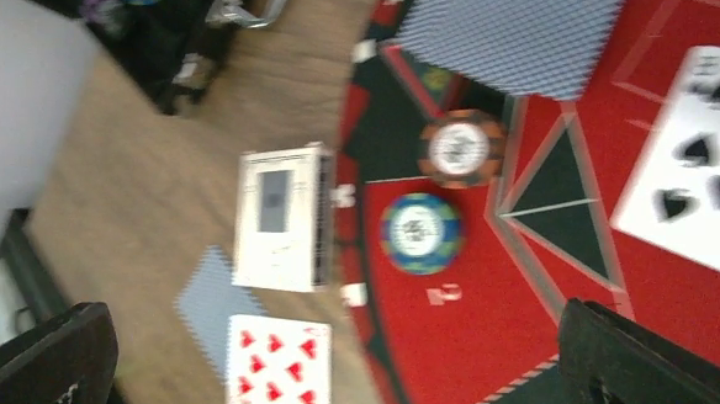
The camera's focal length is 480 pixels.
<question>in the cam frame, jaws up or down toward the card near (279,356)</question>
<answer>down</answer>
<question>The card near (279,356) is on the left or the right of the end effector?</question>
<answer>left</answer>
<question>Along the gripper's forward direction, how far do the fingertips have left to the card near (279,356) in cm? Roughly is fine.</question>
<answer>16</answer>
